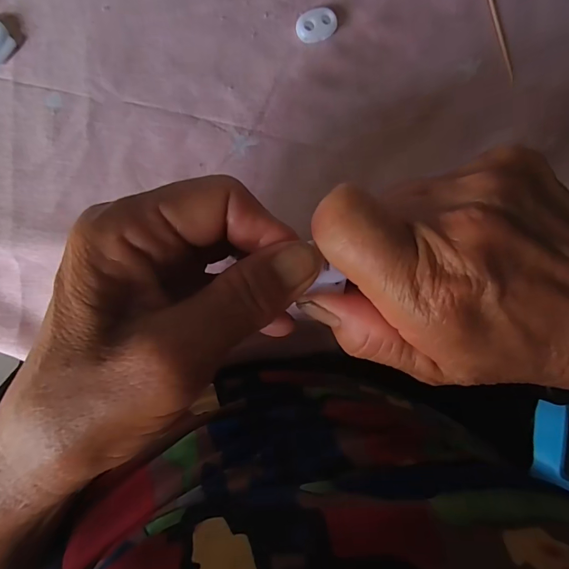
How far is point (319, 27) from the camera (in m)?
0.216
